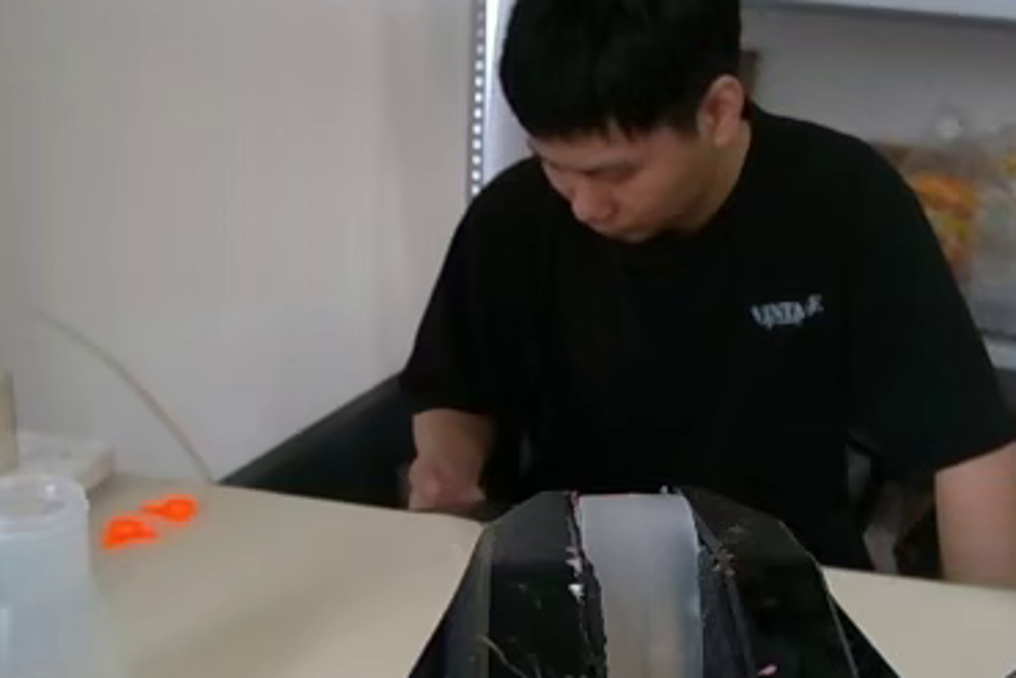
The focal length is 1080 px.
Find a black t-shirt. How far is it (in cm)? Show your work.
Position in the image: (718, 358)
Opposite edges: (447, 266), (993, 377)
Apparent size = √((993 − 447)² + (377 − 266)²) = 557 px
Actual size ≈ 50.8 cm
Depth = focal length × actual size / apparent size = 1080 × 50.8 / 557 = 98.5 cm
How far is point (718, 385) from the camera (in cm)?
98.3
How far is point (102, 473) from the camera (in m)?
0.75
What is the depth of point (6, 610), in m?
0.43
